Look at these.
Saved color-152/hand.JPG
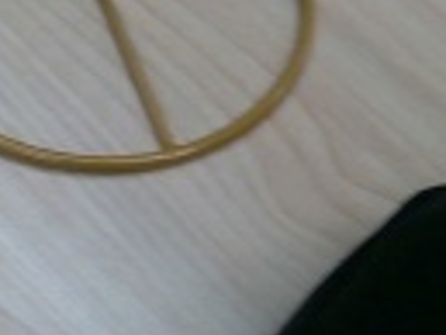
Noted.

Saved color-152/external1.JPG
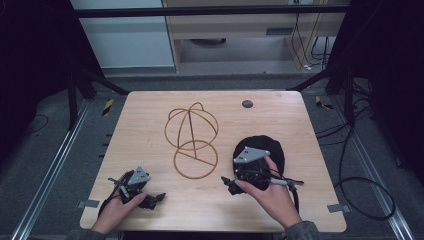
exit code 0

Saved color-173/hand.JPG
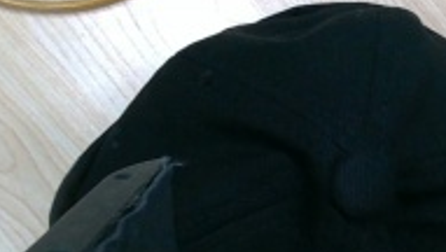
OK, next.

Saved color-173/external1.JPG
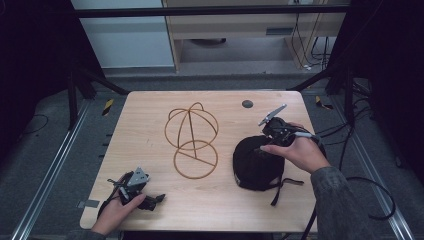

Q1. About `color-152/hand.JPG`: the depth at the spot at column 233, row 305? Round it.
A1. Approx. 22 cm

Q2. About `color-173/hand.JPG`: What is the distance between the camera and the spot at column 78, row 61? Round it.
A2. Approx. 26 cm

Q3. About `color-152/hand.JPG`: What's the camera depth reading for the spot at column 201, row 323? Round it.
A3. Approx. 22 cm

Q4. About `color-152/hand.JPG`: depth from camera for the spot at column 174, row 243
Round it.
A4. Approx. 23 cm

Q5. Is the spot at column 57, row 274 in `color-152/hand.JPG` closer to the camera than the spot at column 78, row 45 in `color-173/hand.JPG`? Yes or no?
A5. Yes

